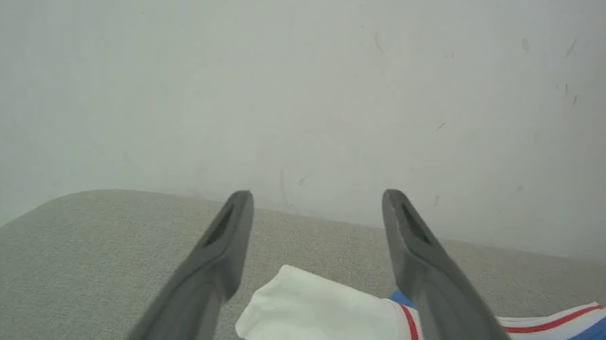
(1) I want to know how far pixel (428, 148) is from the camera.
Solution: approximately 51.3 centimeters
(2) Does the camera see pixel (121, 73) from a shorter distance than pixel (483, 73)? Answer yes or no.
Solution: no
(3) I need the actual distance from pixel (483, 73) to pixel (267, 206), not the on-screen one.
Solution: approximately 40.5 centimeters
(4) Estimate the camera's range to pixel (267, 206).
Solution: approximately 59.9 centimeters
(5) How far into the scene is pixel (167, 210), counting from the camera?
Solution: approximately 42.8 centimeters
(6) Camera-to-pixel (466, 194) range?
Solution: approximately 53.8 centimeters
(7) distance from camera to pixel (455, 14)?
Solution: approximately 42.5 centimeters
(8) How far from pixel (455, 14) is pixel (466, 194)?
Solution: approximately 28.3 centimeters
